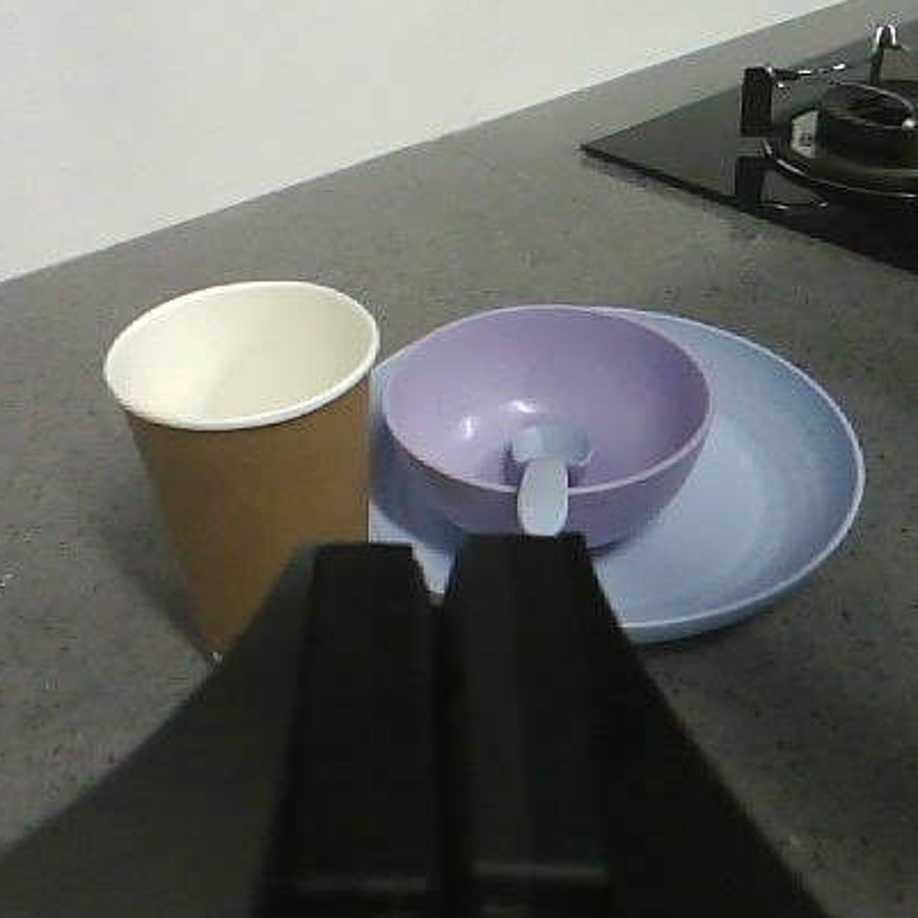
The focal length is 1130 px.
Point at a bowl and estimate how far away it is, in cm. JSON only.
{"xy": [495, 372], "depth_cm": 51.6}
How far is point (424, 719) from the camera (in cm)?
9.0
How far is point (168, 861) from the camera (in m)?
0.070
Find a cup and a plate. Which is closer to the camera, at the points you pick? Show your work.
Cup: at (241, 383), depth: about 41.1 cm
Plate: at (765, 509), depth: about 46.9 cm
Compare the depths: 41.1 < 46.9
Closer: cup
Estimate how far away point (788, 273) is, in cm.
66.5
